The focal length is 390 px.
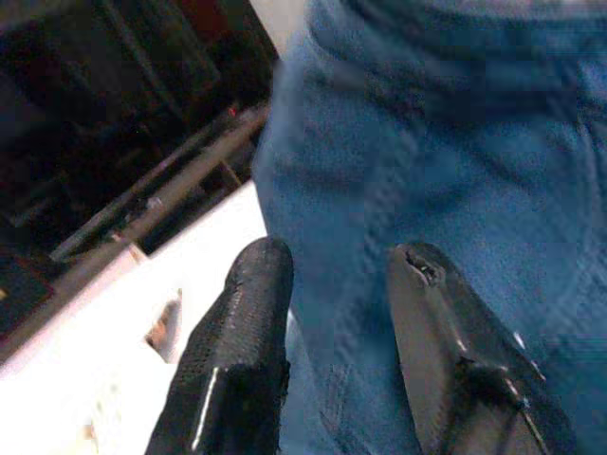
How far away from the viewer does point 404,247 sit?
8.9 cm

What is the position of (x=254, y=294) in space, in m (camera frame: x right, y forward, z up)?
(-0.010, 0.071, -0.012)

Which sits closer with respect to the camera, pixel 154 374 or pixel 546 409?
pixel 546 409

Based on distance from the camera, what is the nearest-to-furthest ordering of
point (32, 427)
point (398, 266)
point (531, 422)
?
1. point (531, 422)
2. point (398, 266)
3. point (32, 427)

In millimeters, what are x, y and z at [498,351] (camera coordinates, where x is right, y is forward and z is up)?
(31, 61, -19)

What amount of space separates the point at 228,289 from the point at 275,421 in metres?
0.025

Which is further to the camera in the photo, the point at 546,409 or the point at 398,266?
the point at 398,266

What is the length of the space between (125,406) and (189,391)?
0.314 metres

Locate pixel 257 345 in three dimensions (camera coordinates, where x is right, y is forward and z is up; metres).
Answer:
(-0.008, 0.062, -0.019)

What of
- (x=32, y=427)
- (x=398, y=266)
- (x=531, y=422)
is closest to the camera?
(x=531, y=422)

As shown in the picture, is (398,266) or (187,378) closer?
(187,378)

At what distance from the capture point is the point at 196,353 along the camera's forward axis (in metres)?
0.062

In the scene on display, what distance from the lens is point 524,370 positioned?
6.0cm

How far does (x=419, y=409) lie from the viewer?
71 millimetres

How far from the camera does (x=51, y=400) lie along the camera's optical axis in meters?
0.340

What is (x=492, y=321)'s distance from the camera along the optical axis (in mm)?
68

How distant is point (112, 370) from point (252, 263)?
1.113ft

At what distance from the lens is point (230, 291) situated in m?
0.073

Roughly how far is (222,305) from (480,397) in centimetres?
4.5

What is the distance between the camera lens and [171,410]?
0.191ft

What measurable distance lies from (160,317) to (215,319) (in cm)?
45.7

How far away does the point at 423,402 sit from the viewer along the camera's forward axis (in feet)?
0.228
